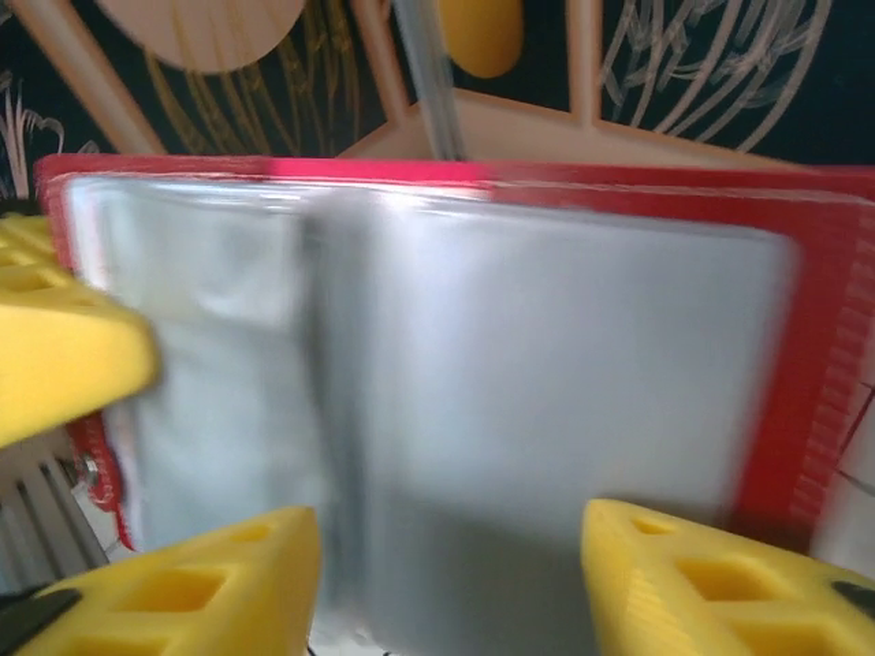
Prompt: Determine the vertical component, in the gripper camera image, of the red cover @ (822, 211)'s offset from the gripper's pointing line. In inches, please. A rough figure will do. Digits only. Positive means up.
Response: 2

Prompt: By how much, and which way, is the red cover @ (822, 211) off to the side of the gripper (inches)? A rough figure will do. Digits only. Positive means right.
Response: 2

